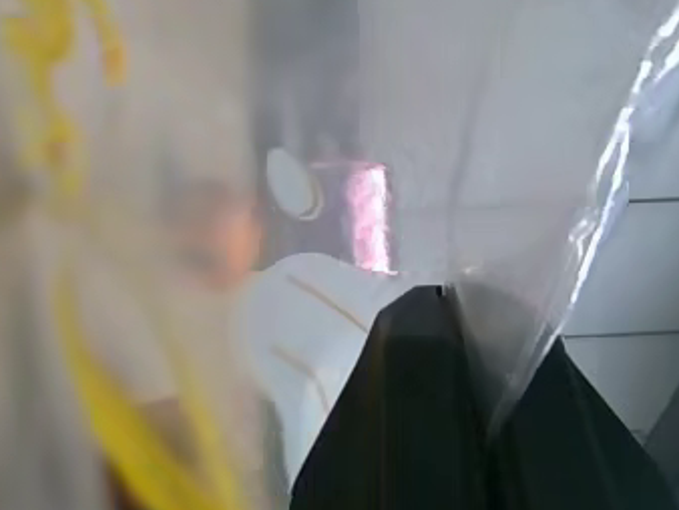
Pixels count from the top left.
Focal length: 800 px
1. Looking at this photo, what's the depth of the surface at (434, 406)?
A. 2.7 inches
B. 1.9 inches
A
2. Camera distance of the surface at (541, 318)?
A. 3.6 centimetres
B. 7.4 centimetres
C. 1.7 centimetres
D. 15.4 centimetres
B
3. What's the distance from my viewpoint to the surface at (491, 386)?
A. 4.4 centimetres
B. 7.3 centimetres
B
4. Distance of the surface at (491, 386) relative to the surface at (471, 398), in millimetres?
2 millimetres
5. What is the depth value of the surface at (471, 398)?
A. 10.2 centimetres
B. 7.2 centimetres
B
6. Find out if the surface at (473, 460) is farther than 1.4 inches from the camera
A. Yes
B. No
A
